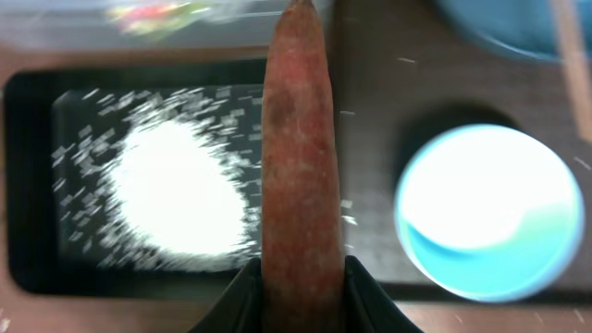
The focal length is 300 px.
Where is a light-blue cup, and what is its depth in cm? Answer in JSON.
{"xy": [490, 202], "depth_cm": 24.1}
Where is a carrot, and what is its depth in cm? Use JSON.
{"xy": [302, 244], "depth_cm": 7.7}
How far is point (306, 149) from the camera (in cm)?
8.2
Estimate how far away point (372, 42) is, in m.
0.254
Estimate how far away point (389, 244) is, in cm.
25.8
